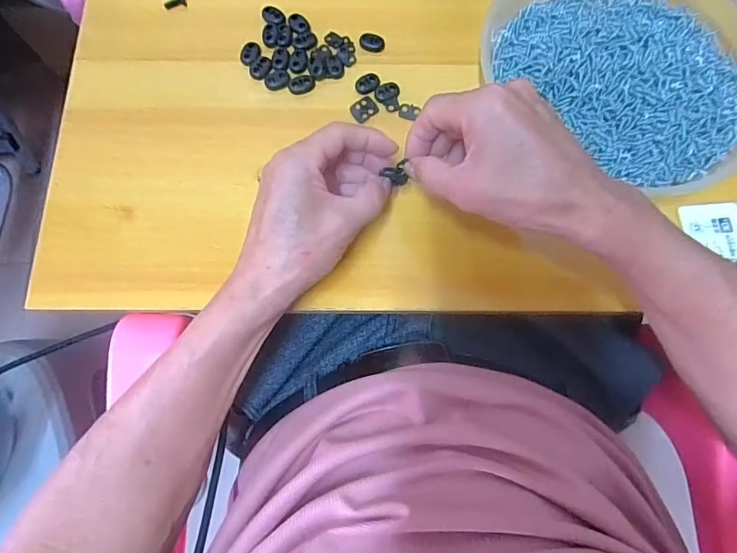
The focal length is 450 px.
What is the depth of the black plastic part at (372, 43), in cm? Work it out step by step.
Edge pixels: (359, 42), (385, 42)
True span ≈ 2.3 cm
Span in the image = 385 - 359 = 26 px
Distance = focal length × true span / span in the image = 450 × 2.3 / 26 = 39.8 cm
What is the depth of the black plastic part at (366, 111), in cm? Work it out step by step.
Edge pixels: (352, 117), (375, 101)
True span ≈ 2.3 cm
Span in the image = √((375 - 352)² + (117 - 101)²) = 28 px
Distance = focal length × true span / span in the image = 450 × 2.3 / 28 = 37.0 cm
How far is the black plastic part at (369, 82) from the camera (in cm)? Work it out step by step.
Edge pixels: (355, 84), (380, 84)
True span ≈ 2.1 cm
Span in the image = 380 - 355 = 25 px
Distance = focal length × true span / span in the image = 450 × 2.1 / 25 = 37.8 cm
